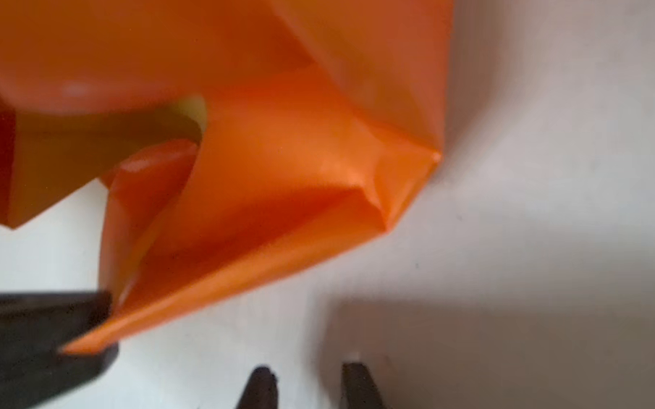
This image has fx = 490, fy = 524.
* **the spot at (450,148) observed depth (metres):** 0.089
* **closer to camera (the spot at (611,19) vs the spot at (405,270)):** spot at (611,19)
* **deeper of the spot at (75,300) and the spot at (370,401):** spot at (75,300)
* **the spot at (444,368)/the spot at (113,369) farther from lens:** spot at (113,369)
* **the spot at (444,368) distance from the spot at (370,401) (metres):** 0.014
